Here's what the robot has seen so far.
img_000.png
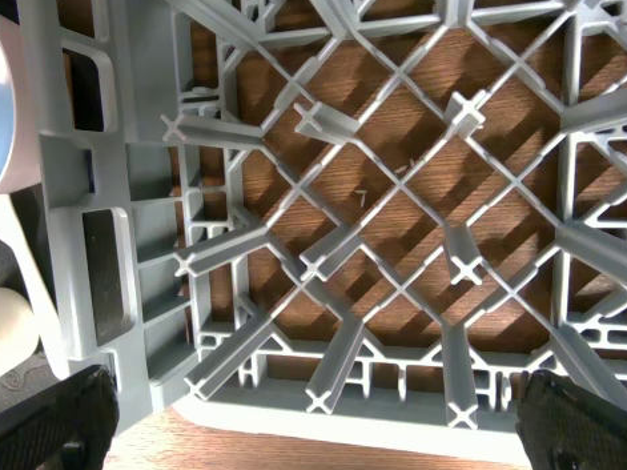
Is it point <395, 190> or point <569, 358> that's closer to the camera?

point <569, 358>

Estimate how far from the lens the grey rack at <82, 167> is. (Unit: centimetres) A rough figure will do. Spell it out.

nineteen centimetres

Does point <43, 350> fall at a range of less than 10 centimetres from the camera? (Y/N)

N

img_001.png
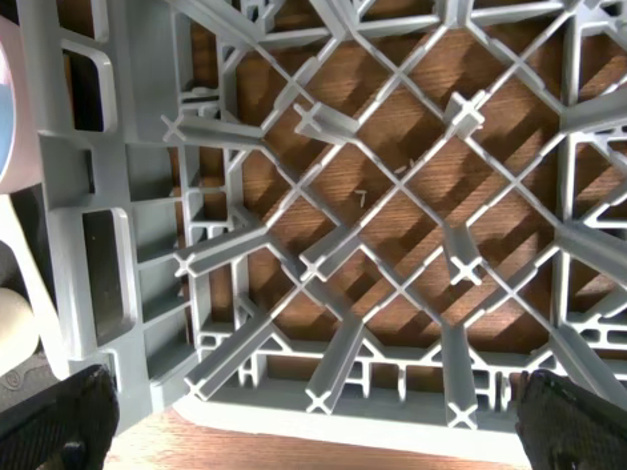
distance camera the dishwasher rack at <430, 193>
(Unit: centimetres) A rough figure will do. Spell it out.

twenty-three centimetres

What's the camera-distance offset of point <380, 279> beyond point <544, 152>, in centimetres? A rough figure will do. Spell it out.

five centimetres

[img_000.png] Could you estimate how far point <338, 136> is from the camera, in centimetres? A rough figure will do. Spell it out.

eighteen centimetres

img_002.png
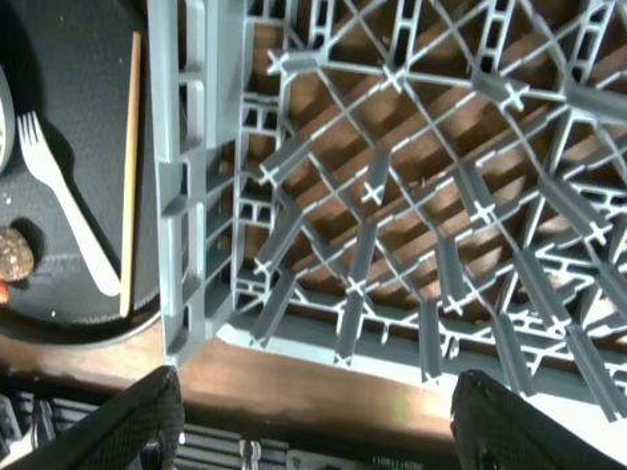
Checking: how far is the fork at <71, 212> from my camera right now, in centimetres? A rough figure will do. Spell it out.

thirty-six centimetres

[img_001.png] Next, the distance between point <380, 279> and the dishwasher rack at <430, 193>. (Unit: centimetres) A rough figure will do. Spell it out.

six centimetres

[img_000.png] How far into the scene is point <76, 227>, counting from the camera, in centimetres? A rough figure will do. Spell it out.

eighteen centimetres

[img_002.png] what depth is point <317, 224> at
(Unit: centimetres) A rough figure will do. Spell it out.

thirty-three centimetres

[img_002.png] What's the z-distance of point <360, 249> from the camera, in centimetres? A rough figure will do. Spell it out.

twenty-seven centimetres

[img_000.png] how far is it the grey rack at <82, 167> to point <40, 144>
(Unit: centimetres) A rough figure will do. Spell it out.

two centimetres

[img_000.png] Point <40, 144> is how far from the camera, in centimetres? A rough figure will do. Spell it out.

seventeen centimetres

